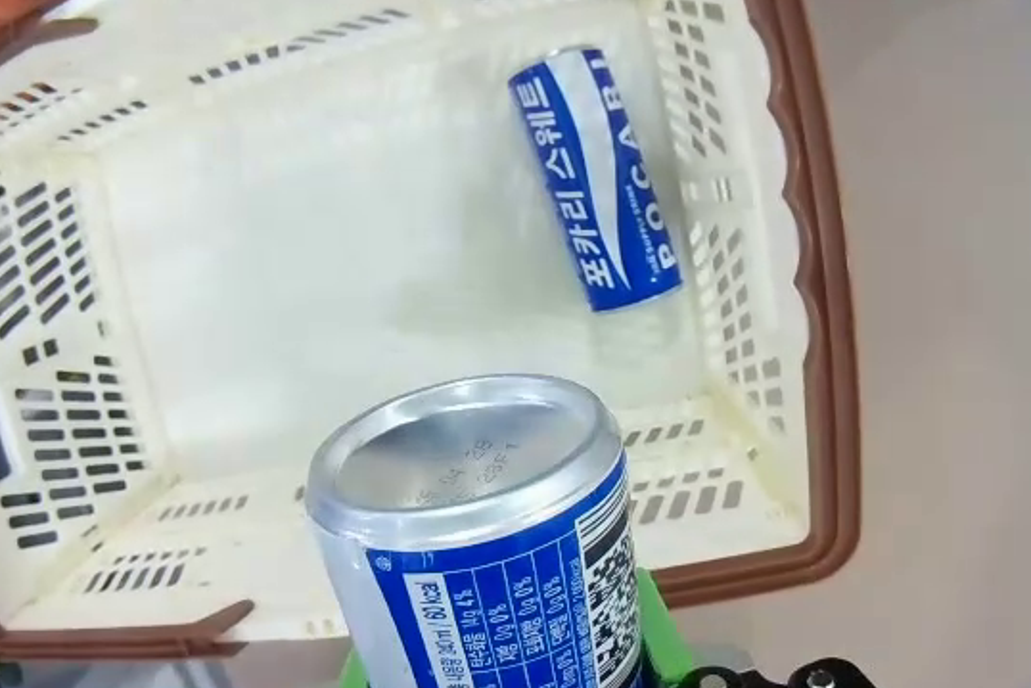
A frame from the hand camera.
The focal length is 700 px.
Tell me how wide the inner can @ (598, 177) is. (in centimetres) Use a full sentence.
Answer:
A grasp on the inner can @ (598, 177) requires a jaw opening of about 5.0 centimetres.
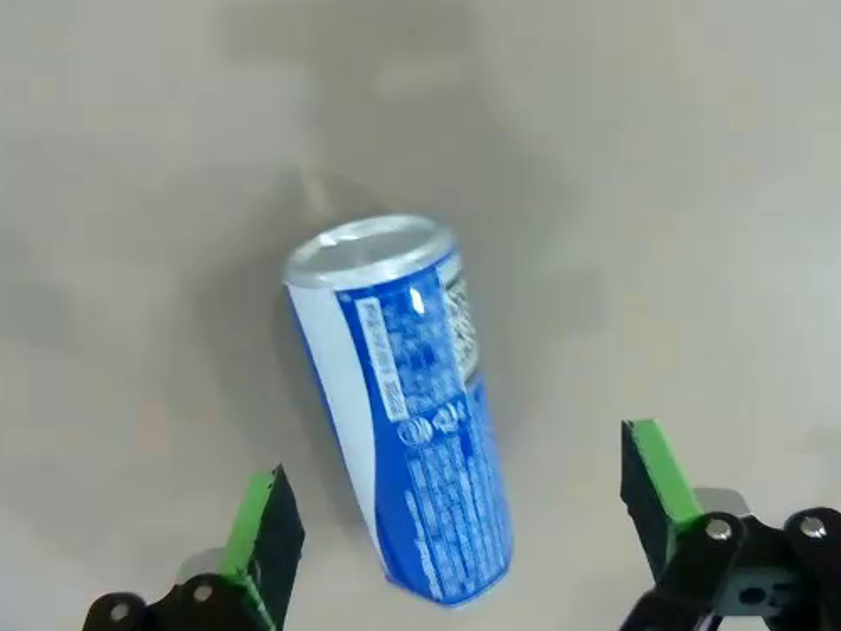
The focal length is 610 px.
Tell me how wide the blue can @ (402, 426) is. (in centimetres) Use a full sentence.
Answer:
A grasp on the blue can @ (402, 426) requires a jaw opening of about 4.9 centimetres.
